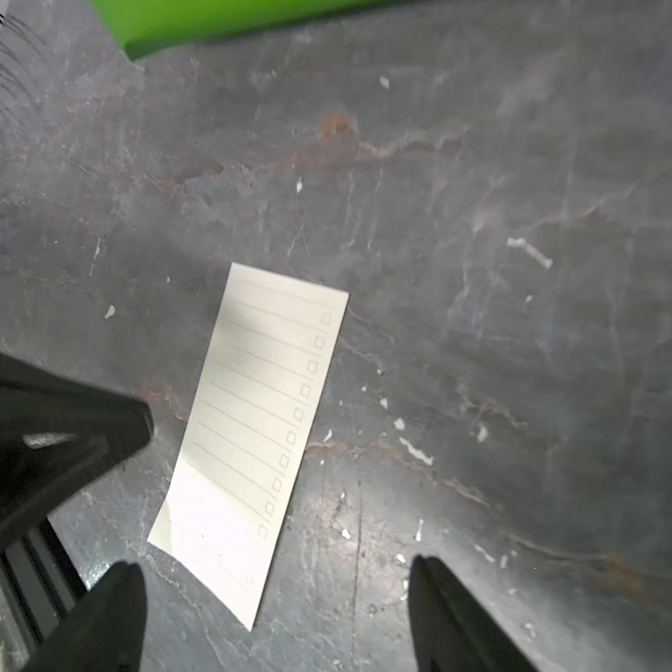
Question: Actual length of the white receipt near column 277, row 325, please. Report lengths in millimetres.
Answer: 138

Question: Find the depth of the white receipt near column 277, row 325. Report lengths in millimetres.
Answer: 201

